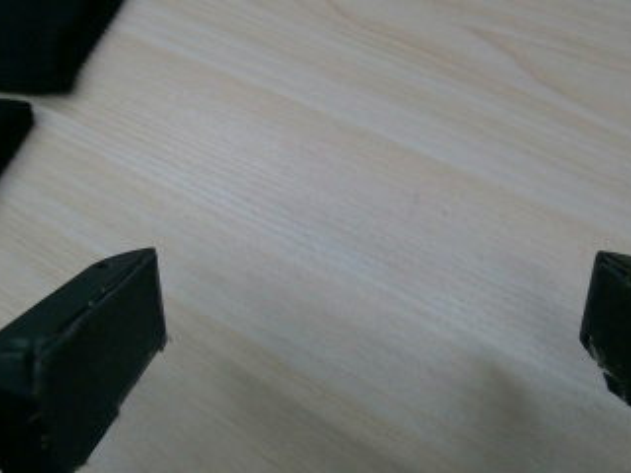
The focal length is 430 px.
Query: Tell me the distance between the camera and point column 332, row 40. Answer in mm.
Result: About 177 mm.
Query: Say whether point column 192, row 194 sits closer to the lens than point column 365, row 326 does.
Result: No.
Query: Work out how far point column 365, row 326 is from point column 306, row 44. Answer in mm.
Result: About 119 mm.
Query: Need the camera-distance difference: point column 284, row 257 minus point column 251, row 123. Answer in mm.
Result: About -25 mm.
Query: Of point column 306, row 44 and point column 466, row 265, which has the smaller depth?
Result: Point column 466, row 265.
